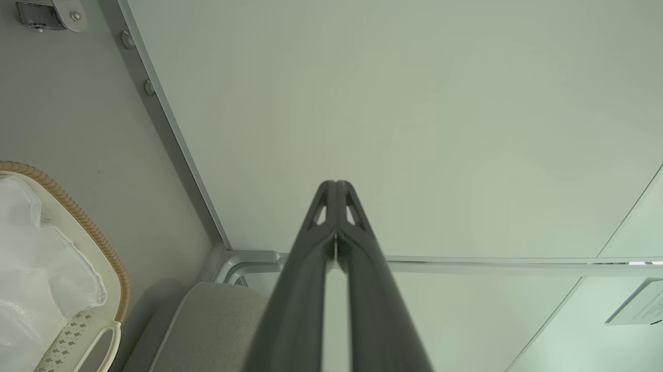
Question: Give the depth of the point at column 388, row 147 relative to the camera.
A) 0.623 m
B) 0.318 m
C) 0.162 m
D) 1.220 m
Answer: A

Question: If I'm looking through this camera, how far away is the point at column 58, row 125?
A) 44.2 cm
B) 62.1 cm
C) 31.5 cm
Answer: A

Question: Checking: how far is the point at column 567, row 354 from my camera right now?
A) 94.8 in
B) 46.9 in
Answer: B

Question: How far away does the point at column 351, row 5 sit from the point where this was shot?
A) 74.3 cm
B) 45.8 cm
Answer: B

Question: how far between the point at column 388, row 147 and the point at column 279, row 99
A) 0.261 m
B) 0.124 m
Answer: A

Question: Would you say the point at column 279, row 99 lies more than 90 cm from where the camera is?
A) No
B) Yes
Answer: A

